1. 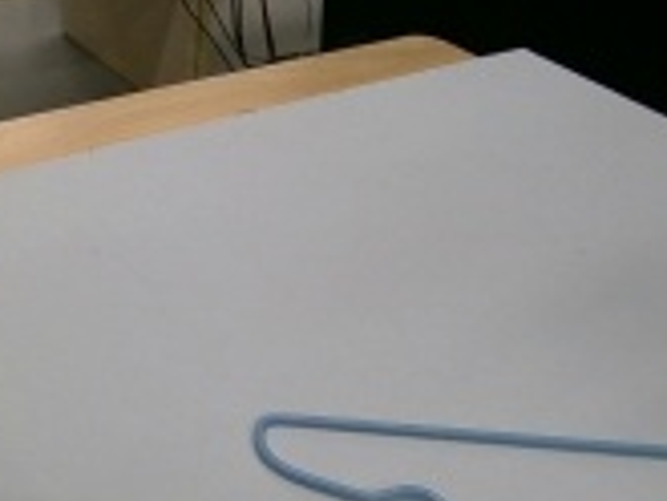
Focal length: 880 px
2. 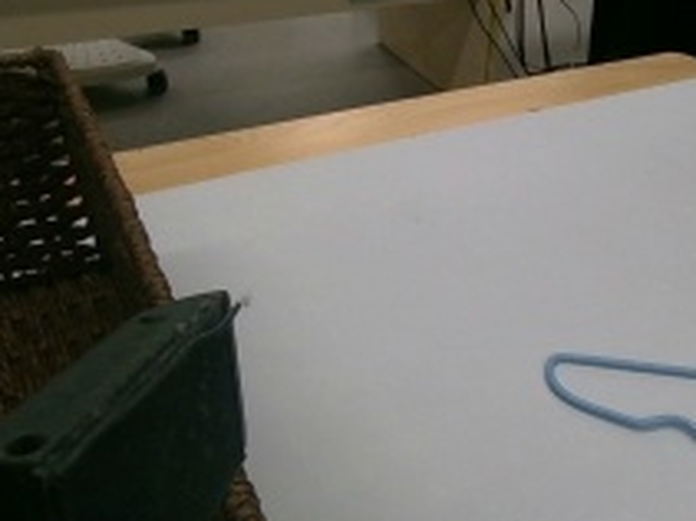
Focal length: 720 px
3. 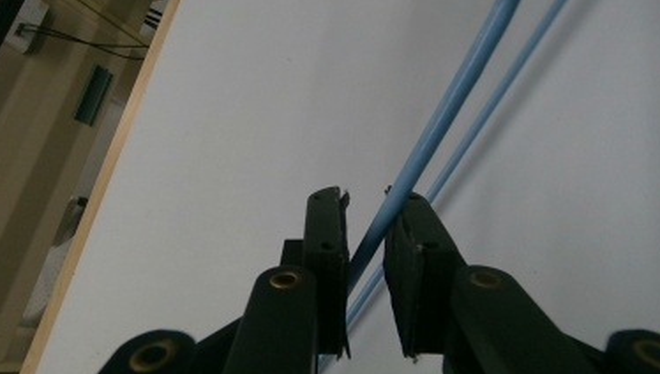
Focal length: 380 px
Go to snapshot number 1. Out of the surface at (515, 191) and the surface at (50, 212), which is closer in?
The surface at (50, 212).
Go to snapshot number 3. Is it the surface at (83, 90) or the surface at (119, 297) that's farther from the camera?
The surface at (83, 90).
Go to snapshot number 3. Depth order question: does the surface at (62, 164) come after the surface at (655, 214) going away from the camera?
Yes.
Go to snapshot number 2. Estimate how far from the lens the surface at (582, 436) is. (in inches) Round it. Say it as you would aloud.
Twelve inches.
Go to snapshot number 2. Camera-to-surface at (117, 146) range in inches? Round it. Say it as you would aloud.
Sixty-seven inches.
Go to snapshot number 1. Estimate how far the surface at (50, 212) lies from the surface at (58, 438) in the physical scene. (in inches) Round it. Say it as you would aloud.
Seven inches.
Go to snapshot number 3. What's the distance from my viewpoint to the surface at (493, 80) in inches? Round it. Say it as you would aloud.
Seven inches.
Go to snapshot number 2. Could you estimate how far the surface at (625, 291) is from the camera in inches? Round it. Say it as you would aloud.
Fifteen inches.
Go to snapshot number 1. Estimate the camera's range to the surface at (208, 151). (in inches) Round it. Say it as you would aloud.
Twenty-one inches.
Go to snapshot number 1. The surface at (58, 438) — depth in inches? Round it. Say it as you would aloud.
Thirteen inches.
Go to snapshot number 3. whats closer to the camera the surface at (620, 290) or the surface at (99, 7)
The surface at (620, 290).
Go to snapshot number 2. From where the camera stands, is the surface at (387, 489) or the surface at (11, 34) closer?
The surface at (387, 489).
